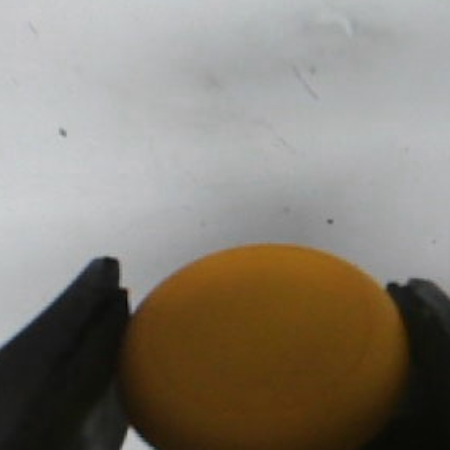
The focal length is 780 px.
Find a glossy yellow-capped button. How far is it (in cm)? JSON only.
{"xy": [264, 364], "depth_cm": 9.7}
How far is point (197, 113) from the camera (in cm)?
24.2
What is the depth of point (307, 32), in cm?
24.0
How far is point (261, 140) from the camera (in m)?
0.242
